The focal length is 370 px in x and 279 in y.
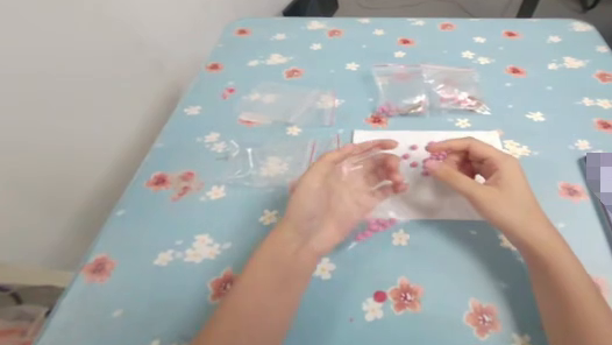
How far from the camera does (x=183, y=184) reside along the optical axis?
0.451 meters

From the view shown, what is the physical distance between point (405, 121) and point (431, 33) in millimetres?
223

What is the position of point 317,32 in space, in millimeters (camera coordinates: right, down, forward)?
(11, -287, 544)

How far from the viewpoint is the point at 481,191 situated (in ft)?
0.968

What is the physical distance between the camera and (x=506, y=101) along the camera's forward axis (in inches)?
16.73

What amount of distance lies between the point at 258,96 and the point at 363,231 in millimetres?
270

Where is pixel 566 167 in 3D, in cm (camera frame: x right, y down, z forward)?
(27.7, 0.0, 37.6)

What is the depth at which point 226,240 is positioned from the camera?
415 mm

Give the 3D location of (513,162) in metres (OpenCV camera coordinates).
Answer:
(0.172, -0.006, 0.299)

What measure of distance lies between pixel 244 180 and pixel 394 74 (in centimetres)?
24.2

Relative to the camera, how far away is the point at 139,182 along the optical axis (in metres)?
0.470

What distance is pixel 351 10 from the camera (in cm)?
161.7

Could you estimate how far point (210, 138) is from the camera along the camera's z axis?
47.5 cm

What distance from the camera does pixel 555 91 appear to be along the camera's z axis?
42.0 cm

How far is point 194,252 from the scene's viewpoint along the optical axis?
0.416m
